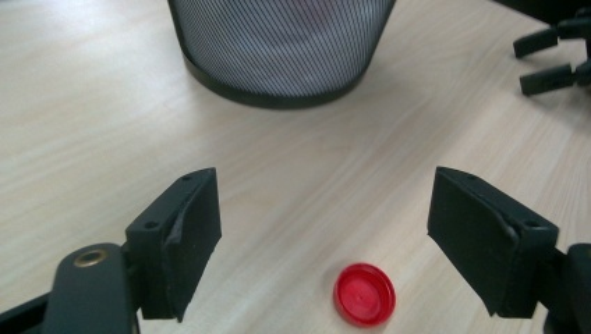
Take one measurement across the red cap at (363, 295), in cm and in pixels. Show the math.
Physical size: about 3.6 cm
Edges: (333, 295), (395, 295)
Apparent size = 395 - 333 = 62 px
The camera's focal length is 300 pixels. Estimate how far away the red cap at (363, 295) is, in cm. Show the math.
Distance = focal length * physical size / apparent size = 300 * 3.6 / 62 = 17.4 cm
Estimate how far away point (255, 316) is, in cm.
16.0
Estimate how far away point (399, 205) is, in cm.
21.5
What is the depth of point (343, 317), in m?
0.164
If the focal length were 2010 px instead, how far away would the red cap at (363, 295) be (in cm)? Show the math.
Distance = focal length * physical size / apparent size = 2010 * 3.6 / 62 = 116.7 cm
